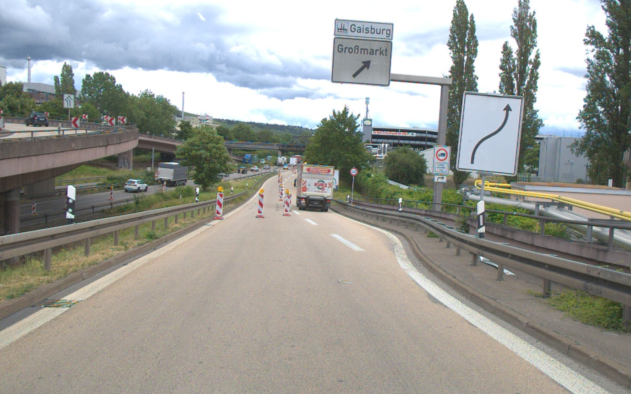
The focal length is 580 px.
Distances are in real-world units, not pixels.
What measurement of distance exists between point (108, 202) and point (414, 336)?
185 ft

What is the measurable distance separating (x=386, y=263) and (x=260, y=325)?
6.83 metres

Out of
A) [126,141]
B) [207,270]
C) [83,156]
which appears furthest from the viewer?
[126,141]

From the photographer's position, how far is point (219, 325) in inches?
262

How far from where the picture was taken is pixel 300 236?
19.3 m

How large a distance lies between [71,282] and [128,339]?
3.33 metres

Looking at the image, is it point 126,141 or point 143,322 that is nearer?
point 143,322

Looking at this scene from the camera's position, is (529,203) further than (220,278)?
Yes

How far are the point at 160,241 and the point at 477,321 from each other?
34.0 ft

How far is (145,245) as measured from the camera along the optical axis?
13.9m

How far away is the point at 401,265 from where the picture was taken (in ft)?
41.7

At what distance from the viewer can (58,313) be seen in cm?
706

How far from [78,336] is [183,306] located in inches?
68.3

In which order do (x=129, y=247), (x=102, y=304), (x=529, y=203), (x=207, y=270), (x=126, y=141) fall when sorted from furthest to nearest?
(x=529, y=203) → (x=126, y=141) → (x=129, y=247) → (x=207, y=270) → (x=102, y=304)

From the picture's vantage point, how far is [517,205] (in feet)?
151

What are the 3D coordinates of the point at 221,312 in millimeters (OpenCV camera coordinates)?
(-1192, 1398, 7379)

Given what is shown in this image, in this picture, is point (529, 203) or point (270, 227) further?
point (529, 203)

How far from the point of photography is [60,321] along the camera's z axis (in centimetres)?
672

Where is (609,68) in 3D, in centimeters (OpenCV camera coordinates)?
(3423, -1427, 6664)

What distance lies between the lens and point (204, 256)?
1320 centimetres

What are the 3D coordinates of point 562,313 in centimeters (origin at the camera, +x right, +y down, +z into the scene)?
(312, 139, 724)

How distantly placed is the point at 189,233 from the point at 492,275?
11381 millimetres

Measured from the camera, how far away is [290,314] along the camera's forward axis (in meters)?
7.35
